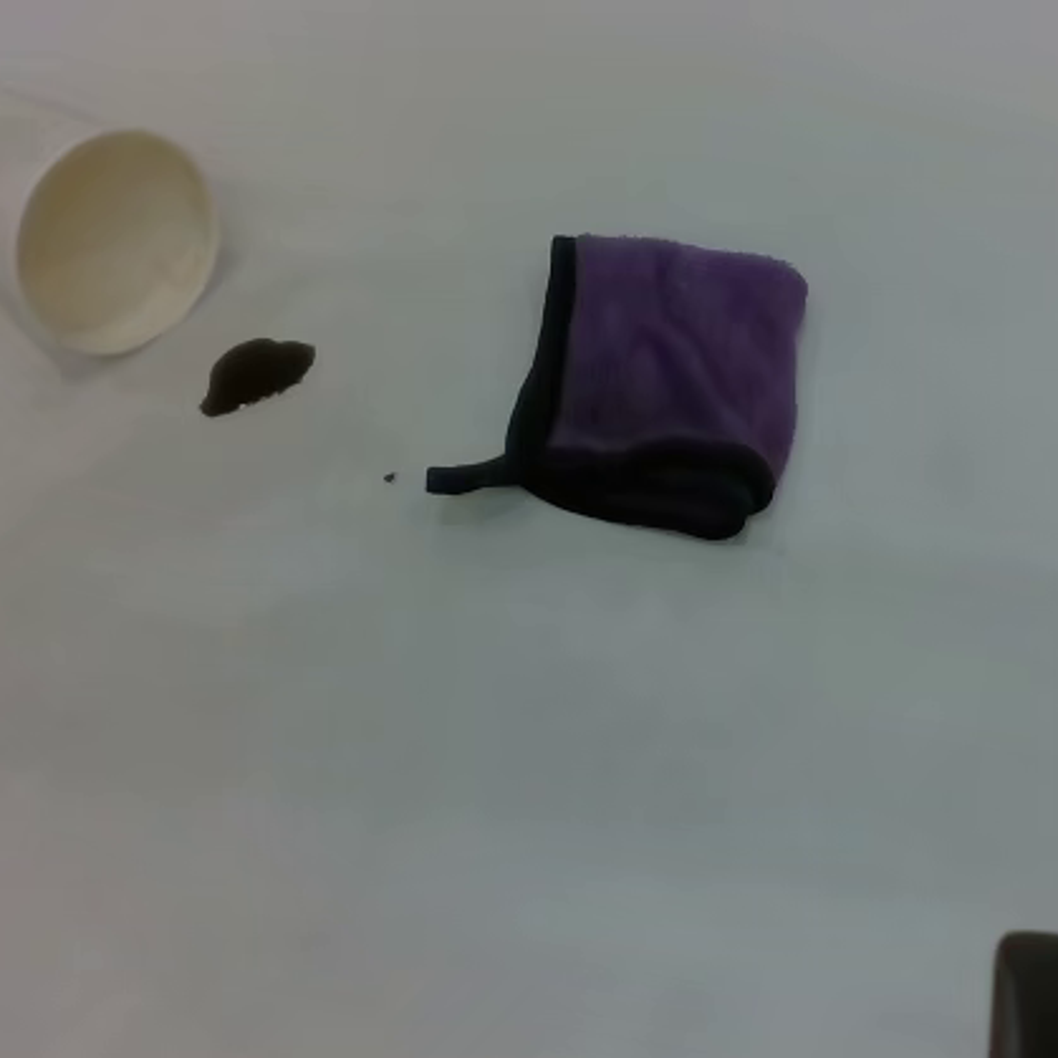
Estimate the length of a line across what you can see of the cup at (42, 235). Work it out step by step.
Real size ~ 7.8 cm
Edges: (20, 320), (75, 117)
Apparent size = sqrt((75 - 20)**2 + (320 - 117)**2) = 210 px
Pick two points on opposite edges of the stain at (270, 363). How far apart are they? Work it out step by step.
Real size ~ 4.3 cm
Edges: (208, 389), (311, 347)
Apparent size = sqrt((311 - 208)**2 + (389 - 347)**2) = 111 px
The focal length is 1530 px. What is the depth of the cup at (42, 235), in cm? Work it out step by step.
Distance from the camera = focal length * real size / apparent size = 1530 * 7.8 / 210 = 56.8 cm
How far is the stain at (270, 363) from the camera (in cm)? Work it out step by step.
Distance from the camera = focal length * real size / apparent size = 1530 * 4.3 / 111 = 59.3 cm
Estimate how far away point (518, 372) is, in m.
0.609
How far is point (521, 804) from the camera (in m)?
0.514
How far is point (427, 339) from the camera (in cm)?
61.8
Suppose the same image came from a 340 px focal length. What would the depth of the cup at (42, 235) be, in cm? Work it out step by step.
Distance from the camera = focal length * real size / apparent size = 340 * 7.8 / 210 = 12.6 cm
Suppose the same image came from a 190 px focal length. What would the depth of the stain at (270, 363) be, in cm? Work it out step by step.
Distance from the camera = focal length * real size / apparent size = 190 * 4.3 / 111 = 7.4 cm
